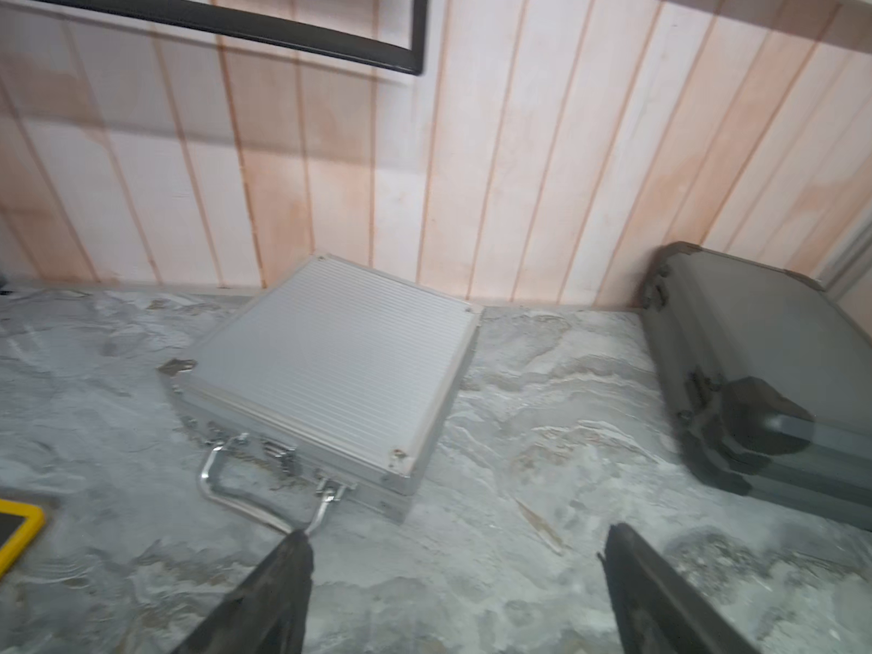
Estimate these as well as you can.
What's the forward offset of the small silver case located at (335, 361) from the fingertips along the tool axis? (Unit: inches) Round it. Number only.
8

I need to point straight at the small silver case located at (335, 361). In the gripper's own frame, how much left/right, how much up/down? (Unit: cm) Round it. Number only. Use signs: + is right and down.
-10, 7

